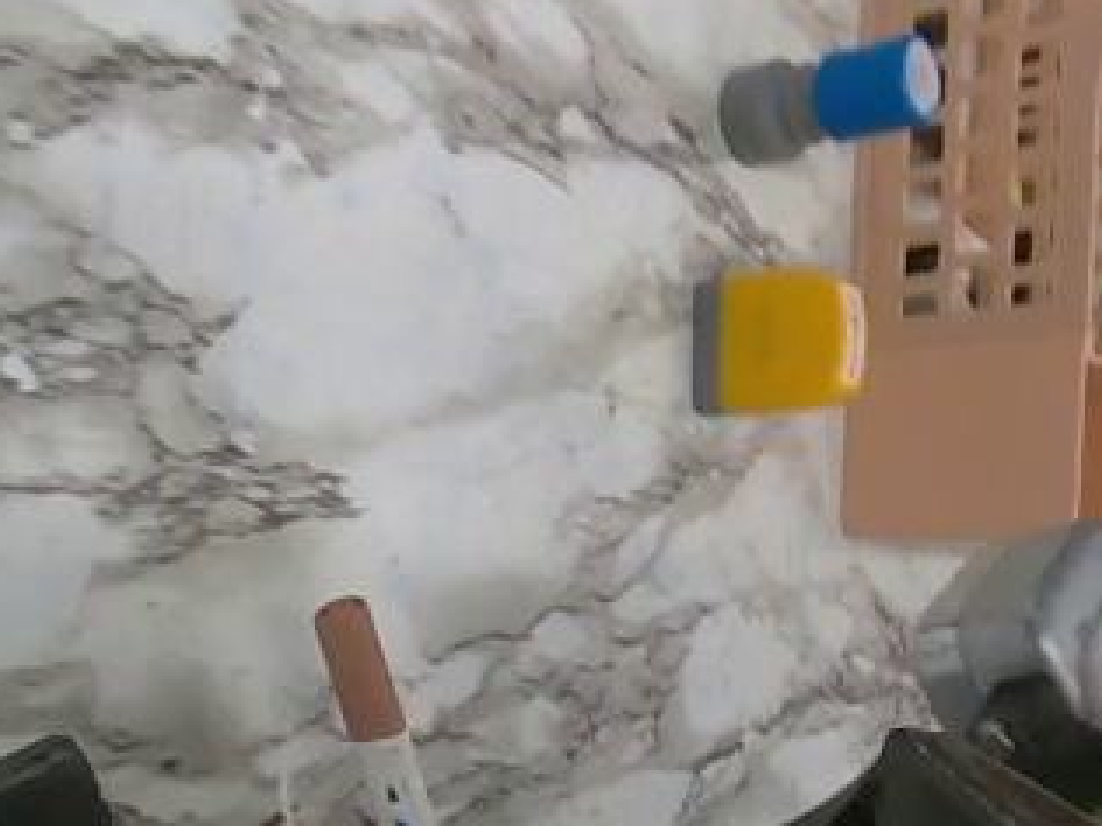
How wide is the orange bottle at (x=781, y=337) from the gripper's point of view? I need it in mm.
54 millimeters
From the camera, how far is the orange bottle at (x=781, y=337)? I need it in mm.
417 millimeters
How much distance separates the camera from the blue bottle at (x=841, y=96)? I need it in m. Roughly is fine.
0.42 meters
